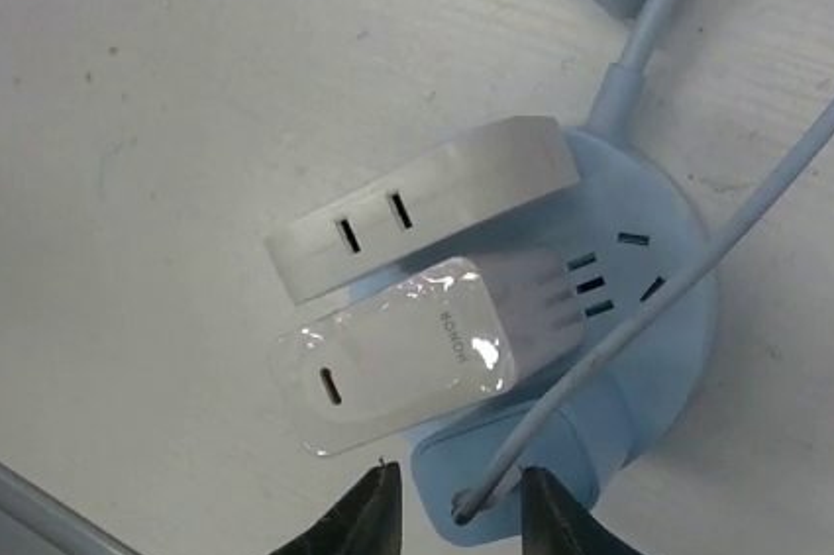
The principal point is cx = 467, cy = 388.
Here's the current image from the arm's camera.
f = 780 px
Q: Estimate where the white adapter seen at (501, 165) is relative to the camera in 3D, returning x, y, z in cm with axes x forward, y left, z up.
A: (14.6, -0.6, 4.2)
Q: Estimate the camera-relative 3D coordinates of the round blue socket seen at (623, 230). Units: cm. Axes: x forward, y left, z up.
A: (18.7, -3.8, 3.8)
